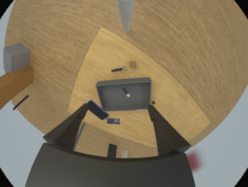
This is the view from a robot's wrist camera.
Distance of the card located at <113, 120> from the lens? [cm] Just the number. 54.9
camera to the plug located at <126, 92> distance pls
[cm] Just the number. 42.5
Depth to the block located at <132, 64>, please. [cm] Just the number. 35.1
Does the point at <198, 46> or the tray located at <118, 97> sit farther from the camera? point at <198, 46>
Depth of the point at <41, 59> from the viewer? [cm] Just the number. 115.3
